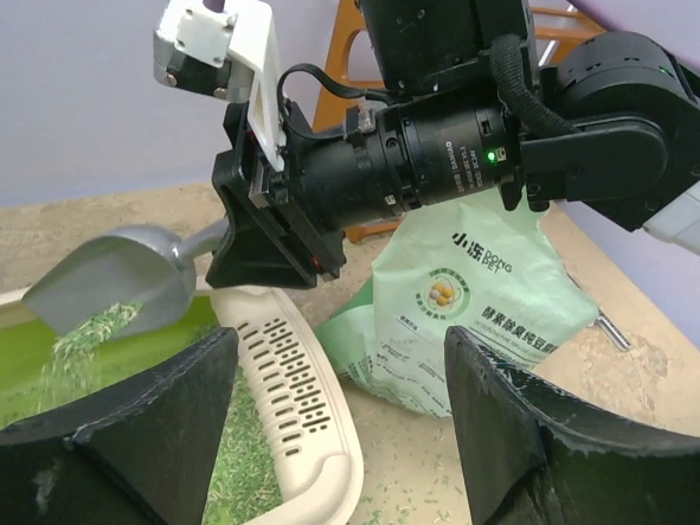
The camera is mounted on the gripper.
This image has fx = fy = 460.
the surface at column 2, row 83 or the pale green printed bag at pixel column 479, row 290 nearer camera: The pale green printed bag at pixel column 479, row 290.
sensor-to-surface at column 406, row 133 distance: 0.222 m.
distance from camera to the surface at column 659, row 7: 0.696 m.
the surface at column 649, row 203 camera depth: 0.201 m.
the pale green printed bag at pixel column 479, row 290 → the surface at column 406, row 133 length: 0.222 m.
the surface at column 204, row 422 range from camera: 0.115 m.
